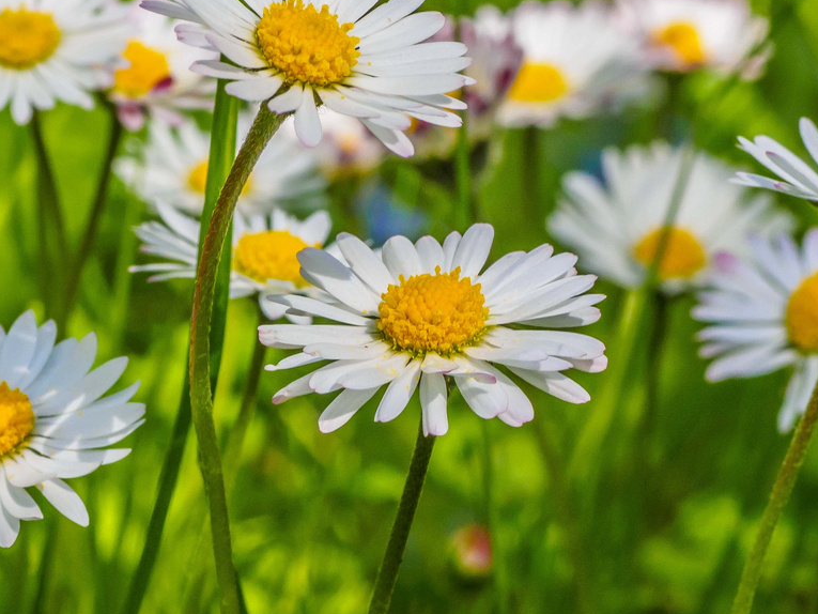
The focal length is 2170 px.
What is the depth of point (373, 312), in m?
0.157
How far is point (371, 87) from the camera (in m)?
0.154
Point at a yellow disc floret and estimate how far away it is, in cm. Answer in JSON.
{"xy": [433, 313], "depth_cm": 15.3}
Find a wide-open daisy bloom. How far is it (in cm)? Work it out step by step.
Pixel: (436, 328)
Edge pixels: (261, 332), (596, 317)
Size in the image = sqrt((596 - 261)^2 + (332 - 317)^2) = 335 px
Actual size: about 2.4 cm
Distance from the camera = focal length * actual size / size in the image = 2170 * 2.4 / 335 = 15.5 cm
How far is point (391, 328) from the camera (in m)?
0.154
